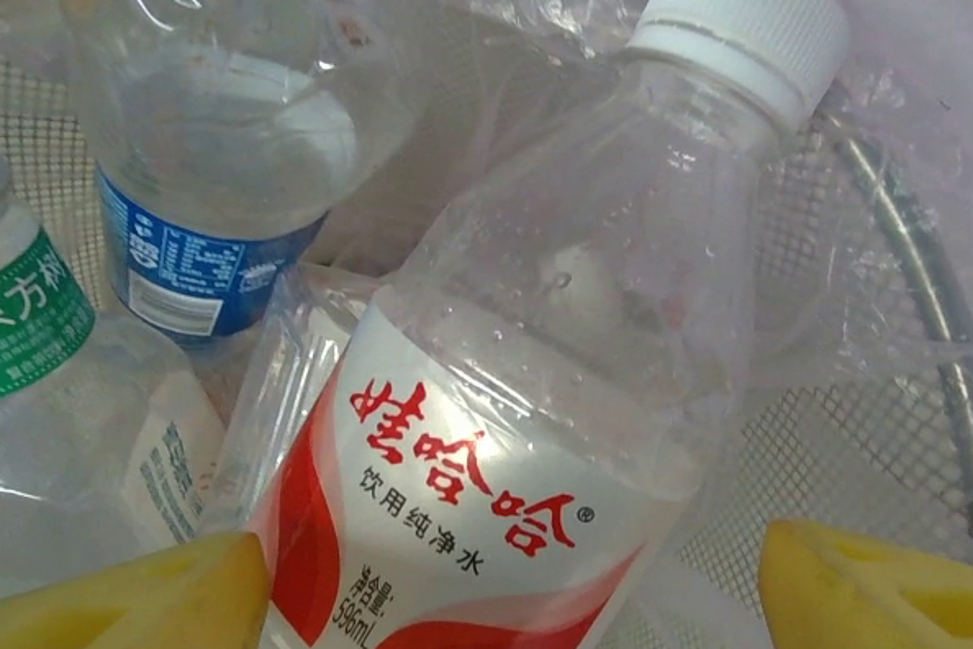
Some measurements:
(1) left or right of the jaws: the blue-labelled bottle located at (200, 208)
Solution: left
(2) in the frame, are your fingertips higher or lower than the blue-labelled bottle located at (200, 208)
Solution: lower
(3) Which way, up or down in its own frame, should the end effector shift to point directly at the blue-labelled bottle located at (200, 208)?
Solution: up
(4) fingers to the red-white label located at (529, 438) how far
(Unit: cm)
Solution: approximately 1.9 centimetres
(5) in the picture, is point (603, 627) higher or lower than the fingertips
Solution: lower
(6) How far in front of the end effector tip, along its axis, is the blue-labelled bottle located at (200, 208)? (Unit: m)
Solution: approximately 0.068 metres
